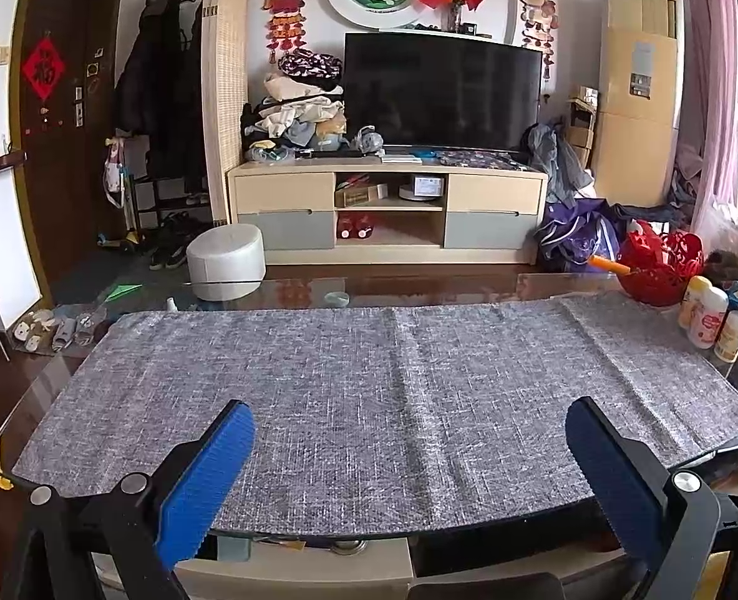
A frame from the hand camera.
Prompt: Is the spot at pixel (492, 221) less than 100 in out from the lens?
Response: Yes.

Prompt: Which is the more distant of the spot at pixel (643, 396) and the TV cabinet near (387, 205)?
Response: The TV cabinet near (387, 205).

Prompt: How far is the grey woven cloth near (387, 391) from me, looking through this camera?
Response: About 465 mm.

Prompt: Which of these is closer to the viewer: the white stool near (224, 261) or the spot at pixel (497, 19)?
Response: The white stool near (224, 261).

